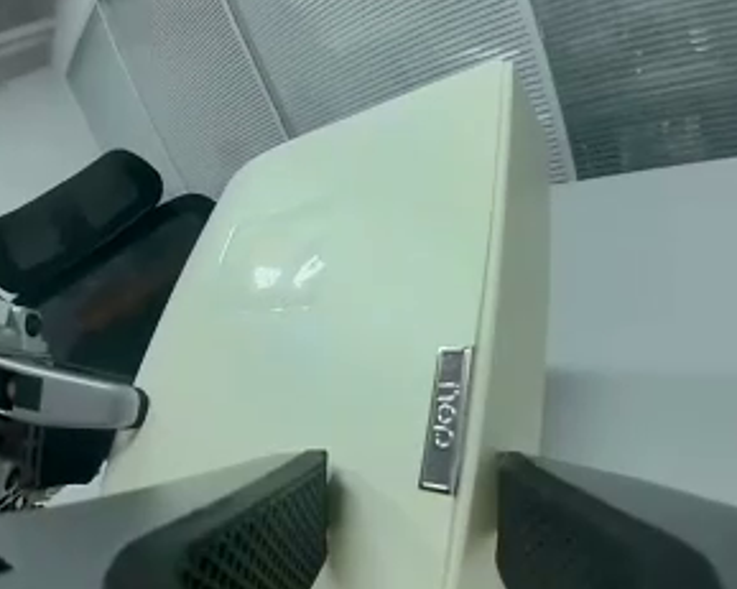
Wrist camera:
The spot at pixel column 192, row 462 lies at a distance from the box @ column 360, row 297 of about 10cm.
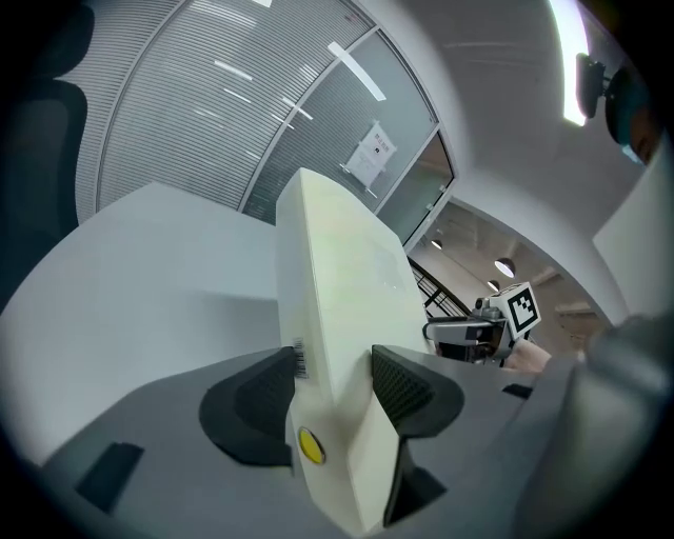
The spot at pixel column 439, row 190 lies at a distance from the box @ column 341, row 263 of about 253cm.
